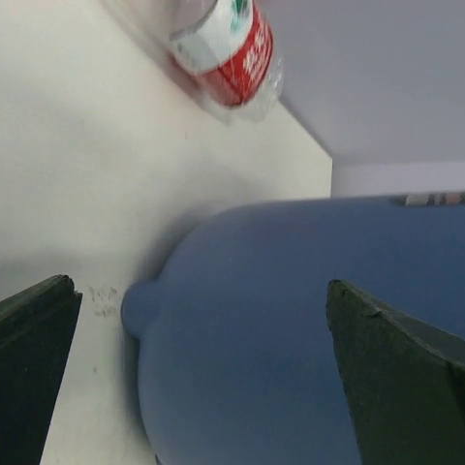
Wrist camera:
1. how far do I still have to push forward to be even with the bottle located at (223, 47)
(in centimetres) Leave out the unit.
16.0
